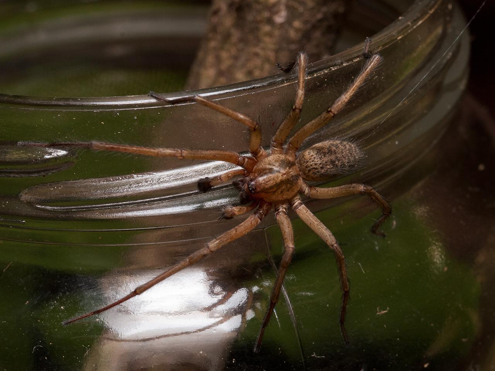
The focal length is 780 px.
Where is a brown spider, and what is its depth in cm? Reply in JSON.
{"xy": [270, 180], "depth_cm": 7.9}
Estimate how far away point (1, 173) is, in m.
0.07
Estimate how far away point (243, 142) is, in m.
0.07
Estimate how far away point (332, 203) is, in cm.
7.4
